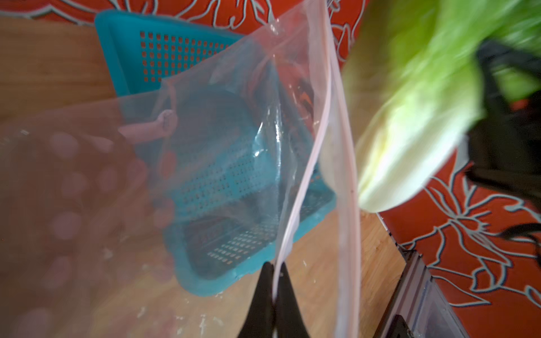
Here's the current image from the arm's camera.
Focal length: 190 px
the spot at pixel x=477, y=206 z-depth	17 in
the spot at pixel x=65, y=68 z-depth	11 in
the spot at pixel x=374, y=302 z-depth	16 in
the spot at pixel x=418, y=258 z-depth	22 in
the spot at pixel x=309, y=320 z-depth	13 in
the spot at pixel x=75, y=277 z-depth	8 in
